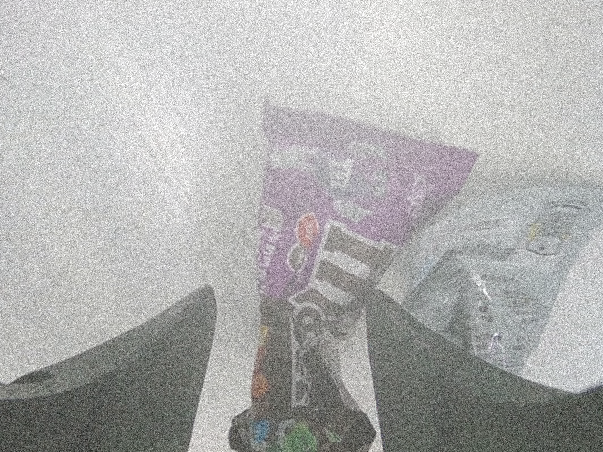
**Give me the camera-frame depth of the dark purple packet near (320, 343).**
14.0 cm

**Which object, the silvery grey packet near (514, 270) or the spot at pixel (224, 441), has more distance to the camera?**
The spot at pixel (224, 441)

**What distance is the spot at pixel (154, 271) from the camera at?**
16.0 cm

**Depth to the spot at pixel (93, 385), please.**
6.7 cm

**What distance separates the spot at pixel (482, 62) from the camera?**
13.7 cm

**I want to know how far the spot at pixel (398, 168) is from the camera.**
12.2 cm

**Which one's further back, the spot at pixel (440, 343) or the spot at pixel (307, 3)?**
The spot at pixel (307, 3)

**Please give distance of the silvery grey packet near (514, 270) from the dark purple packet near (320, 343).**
7.1 cm

